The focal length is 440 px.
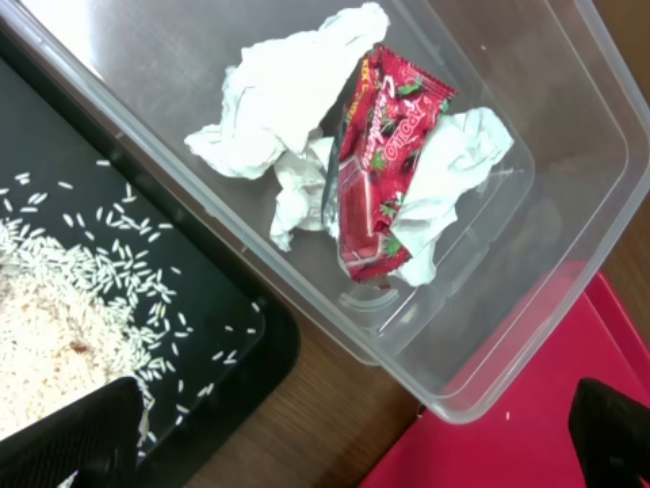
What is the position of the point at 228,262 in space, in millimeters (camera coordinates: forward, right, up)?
(249, -53, -10)

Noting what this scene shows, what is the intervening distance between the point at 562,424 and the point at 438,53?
307 mm

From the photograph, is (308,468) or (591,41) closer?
(591,41)

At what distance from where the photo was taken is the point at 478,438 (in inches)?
12.53

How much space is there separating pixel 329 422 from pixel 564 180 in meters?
0.21

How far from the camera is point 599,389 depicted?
81mm

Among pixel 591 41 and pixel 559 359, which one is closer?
pixel 591 41

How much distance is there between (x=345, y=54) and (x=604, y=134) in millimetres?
150

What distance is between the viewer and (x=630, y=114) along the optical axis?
214 mm

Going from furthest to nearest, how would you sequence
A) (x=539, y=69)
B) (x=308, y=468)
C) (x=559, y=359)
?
(x=559, y=359)
(x=308, y=468)
(x=539, y=69)

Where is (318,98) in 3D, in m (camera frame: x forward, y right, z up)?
(0.221, -0.003, 0.073)

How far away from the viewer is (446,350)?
258 mm

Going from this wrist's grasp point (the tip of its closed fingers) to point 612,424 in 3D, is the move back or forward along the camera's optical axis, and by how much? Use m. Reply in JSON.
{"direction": "back", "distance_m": 0.019}

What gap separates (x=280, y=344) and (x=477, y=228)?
0.15 metres

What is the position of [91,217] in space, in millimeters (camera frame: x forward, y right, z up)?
(229, -116, 13)

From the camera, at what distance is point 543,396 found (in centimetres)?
33.6

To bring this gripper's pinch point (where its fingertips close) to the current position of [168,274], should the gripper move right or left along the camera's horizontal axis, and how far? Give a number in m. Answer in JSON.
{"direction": "left", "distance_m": 0.090}

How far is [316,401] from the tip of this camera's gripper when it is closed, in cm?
19.5

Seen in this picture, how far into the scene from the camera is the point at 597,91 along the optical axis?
0.717ft

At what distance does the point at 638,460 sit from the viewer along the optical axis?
2.70 inches

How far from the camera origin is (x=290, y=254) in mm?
263

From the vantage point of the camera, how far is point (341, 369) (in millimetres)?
281

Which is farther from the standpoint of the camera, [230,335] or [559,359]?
[559,359]

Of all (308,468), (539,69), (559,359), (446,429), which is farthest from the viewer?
(559,359)

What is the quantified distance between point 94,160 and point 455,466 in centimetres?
30.6

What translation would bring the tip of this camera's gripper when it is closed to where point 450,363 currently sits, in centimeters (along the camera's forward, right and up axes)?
(12.2, 5.6, -2.6)

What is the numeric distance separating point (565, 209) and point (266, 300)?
17.8cm
